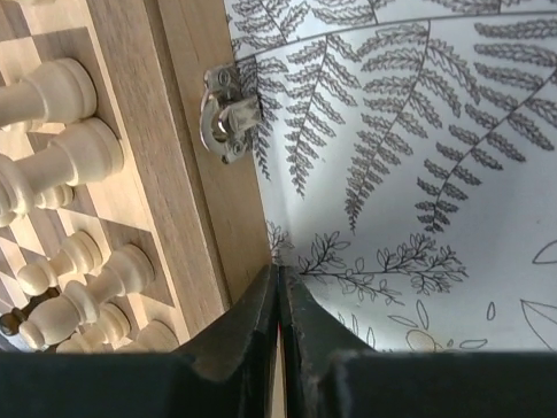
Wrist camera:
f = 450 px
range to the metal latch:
11.9 centimeters
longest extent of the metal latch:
2.6 centimeters
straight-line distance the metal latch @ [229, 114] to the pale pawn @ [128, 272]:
6.6 centimeters
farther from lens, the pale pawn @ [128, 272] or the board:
The pale pawn
